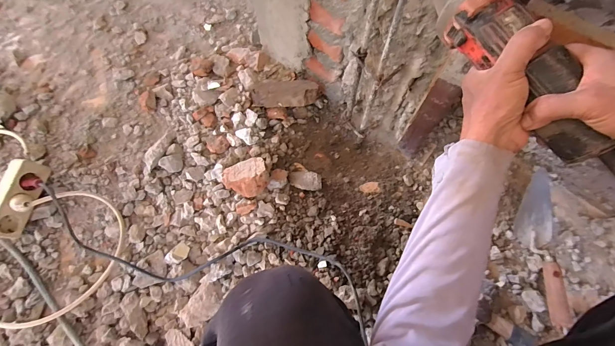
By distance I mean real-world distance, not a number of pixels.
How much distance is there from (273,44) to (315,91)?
0.559 ft

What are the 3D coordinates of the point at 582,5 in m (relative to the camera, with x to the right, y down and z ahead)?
(0.866, -0.529, 0.949)

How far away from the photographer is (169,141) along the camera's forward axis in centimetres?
70.8

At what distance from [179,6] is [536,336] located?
119.6cm

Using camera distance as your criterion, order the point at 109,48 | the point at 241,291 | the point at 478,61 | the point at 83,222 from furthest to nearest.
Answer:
the point at 109,48 → the point at 83,222 → the point at 478,61 → the point at 241,291

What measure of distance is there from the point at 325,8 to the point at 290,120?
25.0 cm

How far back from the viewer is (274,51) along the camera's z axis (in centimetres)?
77.6

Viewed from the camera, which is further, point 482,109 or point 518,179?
point 518,179

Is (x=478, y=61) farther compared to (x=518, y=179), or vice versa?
(x=518, y=179)

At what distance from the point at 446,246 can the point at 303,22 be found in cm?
51.9

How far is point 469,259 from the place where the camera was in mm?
281

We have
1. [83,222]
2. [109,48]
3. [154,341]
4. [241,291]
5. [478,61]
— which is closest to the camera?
[241,291]

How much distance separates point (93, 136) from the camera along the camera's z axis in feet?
2.39

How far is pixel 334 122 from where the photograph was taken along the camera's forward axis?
76.1 centimetres

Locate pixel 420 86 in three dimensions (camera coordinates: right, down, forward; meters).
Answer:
(0.213, -0.162, 0.568)

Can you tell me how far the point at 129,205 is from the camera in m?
0.66

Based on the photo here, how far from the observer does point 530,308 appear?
593 mm

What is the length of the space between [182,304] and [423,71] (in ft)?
2.03

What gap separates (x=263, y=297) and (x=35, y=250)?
0.64 metres

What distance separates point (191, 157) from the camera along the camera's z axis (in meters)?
0.69

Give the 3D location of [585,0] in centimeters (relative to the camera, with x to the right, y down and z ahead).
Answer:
(87.9, -54.7, 95.3)

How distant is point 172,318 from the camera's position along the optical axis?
582 mm
